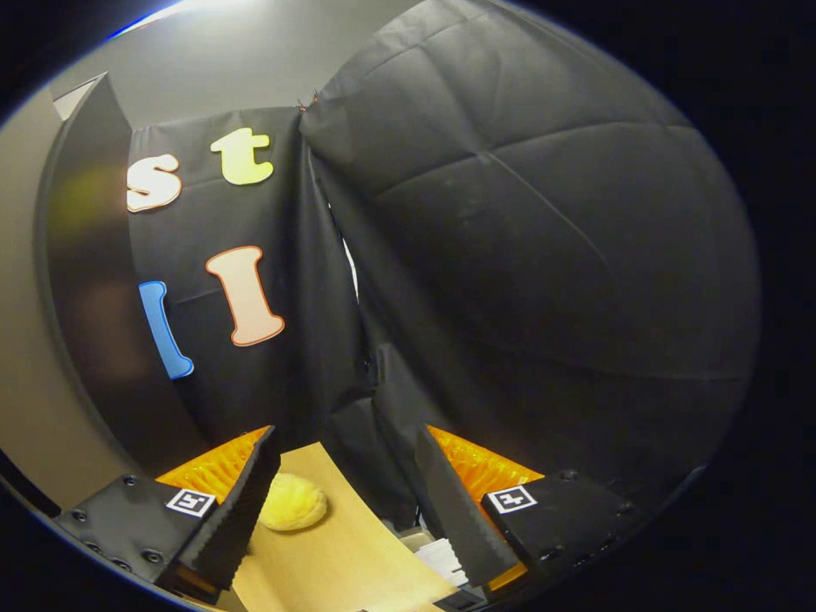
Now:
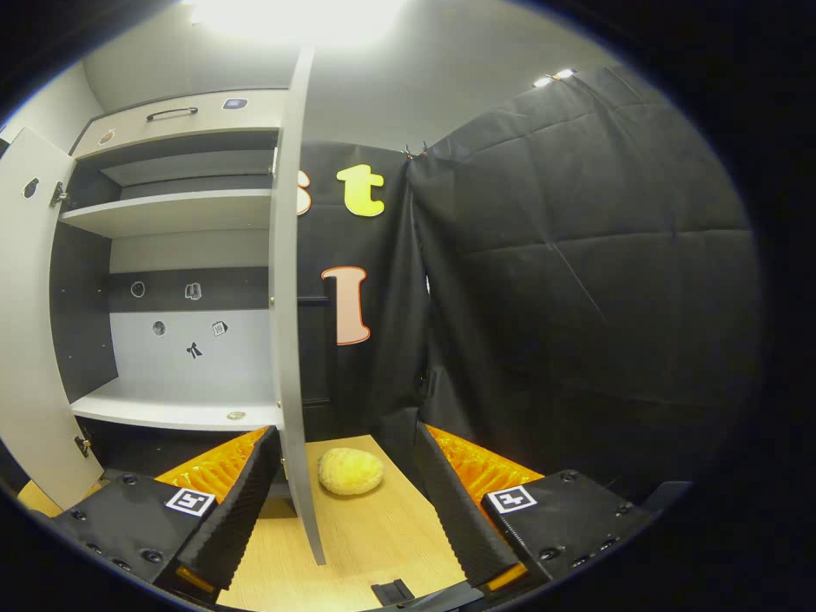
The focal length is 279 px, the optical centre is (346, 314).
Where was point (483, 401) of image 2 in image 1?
[444, 385]
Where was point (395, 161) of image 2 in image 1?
[284, 116]
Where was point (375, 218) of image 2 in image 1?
[263, 183]
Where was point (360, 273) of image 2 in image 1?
[254, 251]
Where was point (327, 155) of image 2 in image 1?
[201, 129]
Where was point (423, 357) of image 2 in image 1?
[361, 337]
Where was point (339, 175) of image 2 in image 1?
[214, 147]
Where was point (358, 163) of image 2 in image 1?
[237, 128]
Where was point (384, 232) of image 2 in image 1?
[280, 197]
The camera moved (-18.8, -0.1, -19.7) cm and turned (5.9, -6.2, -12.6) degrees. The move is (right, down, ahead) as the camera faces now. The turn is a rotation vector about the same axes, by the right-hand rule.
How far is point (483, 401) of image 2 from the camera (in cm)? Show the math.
Match in image 1: (444, 385)
Lens distortion: too large to triangulate
Depth ≈ 78.0 cm
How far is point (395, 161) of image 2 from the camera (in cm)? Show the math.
Match in image 1: (284, 116)
Lens distortion: too large to triangulate
Depth ≈ 111.0 cm
